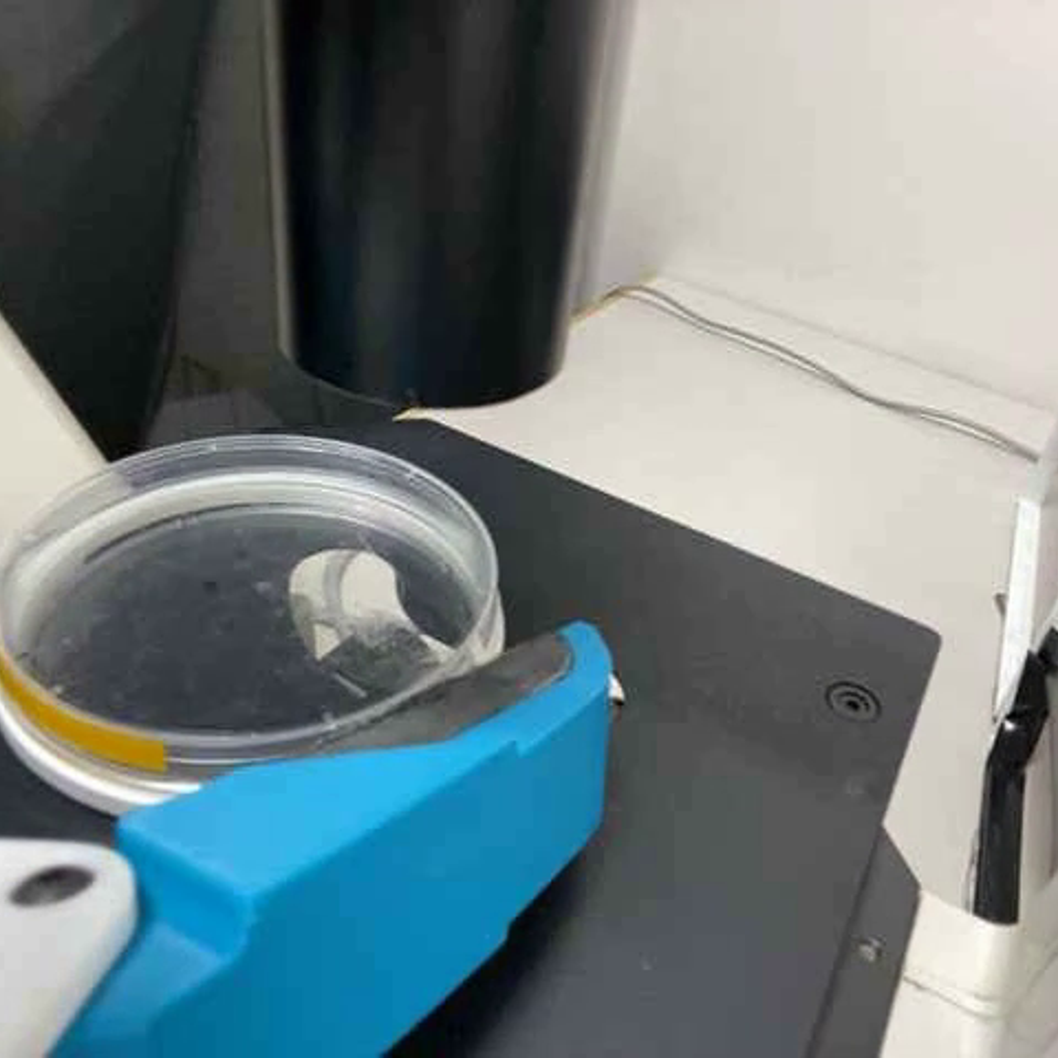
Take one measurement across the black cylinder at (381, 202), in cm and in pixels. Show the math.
Physical span ≈ 4.1 cm
Endpoints: (276, 202), (576, 202)
Apparent span = 576 − 276 = 300 px
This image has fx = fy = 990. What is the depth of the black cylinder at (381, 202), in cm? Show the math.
Depth = focal length × physical span ÷ apparent span = 990 × 4.1 ÷ 300 = 13.5 cm
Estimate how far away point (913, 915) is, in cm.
19.0
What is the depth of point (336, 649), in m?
0.195
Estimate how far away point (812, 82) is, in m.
0.755
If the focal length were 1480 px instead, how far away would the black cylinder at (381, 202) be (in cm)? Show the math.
Depth = focal length × physical span ÷ apparent span = 1480 × 4.1 ÷ 300 = 20.2 cm
